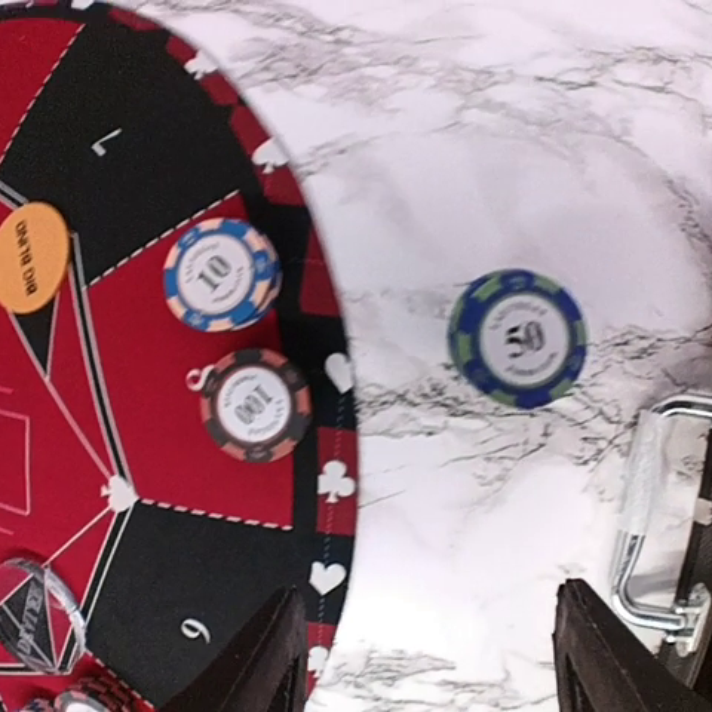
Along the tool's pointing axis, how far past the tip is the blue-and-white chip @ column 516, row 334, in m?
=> The fingertips would draw level with the blue-and-white chip @ column 516, row 334 after a forward move of 0.071 m.
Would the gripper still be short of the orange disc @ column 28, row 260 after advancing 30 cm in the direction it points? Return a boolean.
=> False
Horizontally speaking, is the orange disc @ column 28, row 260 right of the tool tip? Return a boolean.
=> False
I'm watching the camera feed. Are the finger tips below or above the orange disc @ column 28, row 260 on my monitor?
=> In the 2D image, the finger tips are below the orange disc @ column 28, row 260.
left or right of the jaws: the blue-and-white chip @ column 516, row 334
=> To reach the blue-and-white chip @ column 516, row 334, the hand has to go right.
